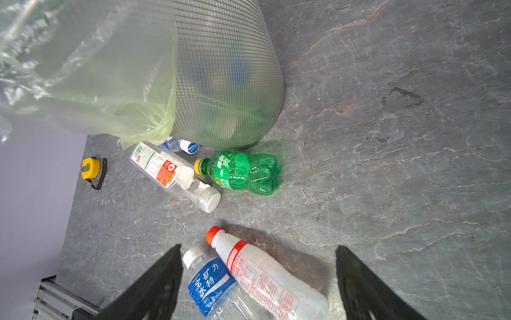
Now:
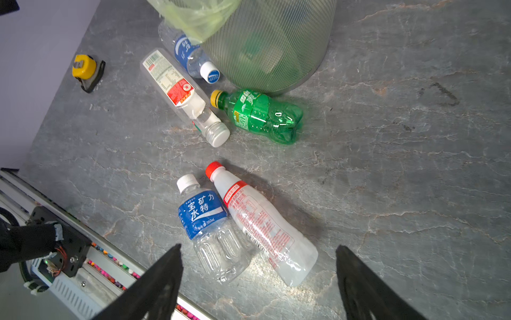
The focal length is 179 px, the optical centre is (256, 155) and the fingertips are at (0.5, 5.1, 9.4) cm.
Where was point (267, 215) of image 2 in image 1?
[268, 277]
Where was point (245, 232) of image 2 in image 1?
[252, 299]
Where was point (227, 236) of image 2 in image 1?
[237, 305]
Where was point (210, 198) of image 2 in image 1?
[214, 268]
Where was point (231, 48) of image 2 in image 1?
[192, 132]
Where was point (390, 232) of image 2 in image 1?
[399, 254]
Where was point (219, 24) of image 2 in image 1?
[168, 130]
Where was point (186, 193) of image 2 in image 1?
[193, 267]
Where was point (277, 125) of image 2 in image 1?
[255, 180]
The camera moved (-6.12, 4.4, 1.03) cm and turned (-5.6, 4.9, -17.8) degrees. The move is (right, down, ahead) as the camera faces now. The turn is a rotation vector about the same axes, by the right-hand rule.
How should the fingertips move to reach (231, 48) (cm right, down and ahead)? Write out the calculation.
Match in image 1: (192, 132)
Lens distortion: small
Corrected for the turn = (192, 132) rotated by (5.6, -4.9, 17.8) degrees = (186, 91)
Shift in x = 186 − 231 = -45 px
Pixels from centre = 186 − 256 = -70 px
Depth = (focal length × move right − pixels from centre × move ahead) / shift = (179 × (-6.12) − (-70) × 1.03) / (-45) = (-1095.48 − (-72.1)) / (-45) = -1023.38 / (-45) = 22.7 cm
Right of the camera ≈ -3.3 cm
Down from the camera ≈ -12.6 cm
From the fingertips = (right, down, depth) − fingertips = (-3.3, -12.6, 22.7) − (0.5, 5.1, 9.4) = (-3.8, -17.7, 13.3) cm
If I closed now, would that point be between the fingertips? no
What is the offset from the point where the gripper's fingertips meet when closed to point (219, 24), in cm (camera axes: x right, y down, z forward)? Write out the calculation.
Match in image 1: (168, 130)
Lens distortion: small
Corrected for the turn = (168, 130) rotated by (5.6, -4.9, 17.8) degrees = (161, 80)
Shift in x = 161 − 219 = -58 px
Pixels from centre = 161 − 256 = -95 px
Depth = (focal length × move right − pixels from centre × move ahead) / shift = (179 × (-6.12) − (-95) × 1.03) / (-58) = (-1095.48 − (-97.85)) / (-58) = -997.63 / (-58) = 17.2 cm
Right of the camera ≈ -3.6 cm
Down from the camera ≈ -11.7 cm
From the fingertips = (right, down, depth) − fingertips = (-3.6, -11.7, 17.2) − (0.5, 5.1, 9.4) = (-4.1, -16.8, 7.8) cm
If I closed now, would that point be between the fingertips? no
